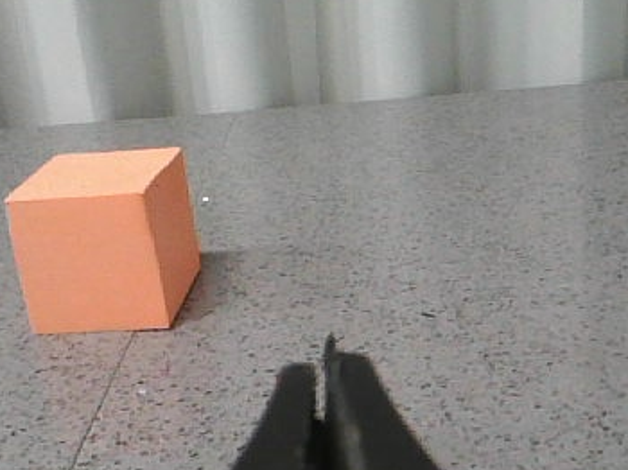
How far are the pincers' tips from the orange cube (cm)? 26.1 centimetres
